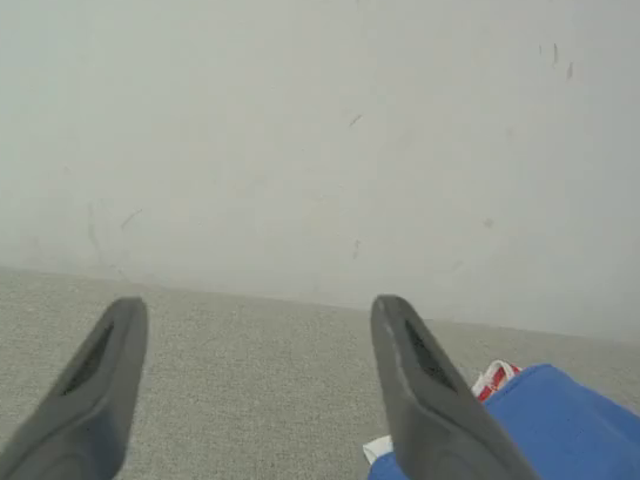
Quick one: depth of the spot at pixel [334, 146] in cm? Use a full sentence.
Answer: From the lens, the spot at pixel [334, 146] is about 54.8 cm away.
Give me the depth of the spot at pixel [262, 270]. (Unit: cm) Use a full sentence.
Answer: From the viewpoint of this photo, the spot at pixel [262, 270] is 60.3 cm away.
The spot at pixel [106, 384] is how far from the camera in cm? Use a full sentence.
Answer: The distance from the camera to the spot at pixel [106, 384] comes out to 8.1 cm.
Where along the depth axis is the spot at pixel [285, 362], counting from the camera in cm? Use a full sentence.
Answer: The camera is separated from the spot at pixel [285, 362] by 36.1 cm.
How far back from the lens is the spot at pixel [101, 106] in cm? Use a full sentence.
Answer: Seen from the camera, the spot at pixel [101, 106] lies at a depth of 51.6 cm.
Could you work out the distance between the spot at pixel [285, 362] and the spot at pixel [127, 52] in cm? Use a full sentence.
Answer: The direct distance between the spot at pixel [285, 362] and the spot at pixel [127, 52] works out to 31.4 cm.
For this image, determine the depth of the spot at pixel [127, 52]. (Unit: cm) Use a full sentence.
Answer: The distance from the camera to the spot at pixel [127, 52] comes out to 49.7 cm.
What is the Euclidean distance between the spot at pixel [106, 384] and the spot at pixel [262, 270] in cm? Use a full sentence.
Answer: The segment joining the spot at pixel [106, 384] and the spot at pixel [262, 270] has a length of 52.4 cm.
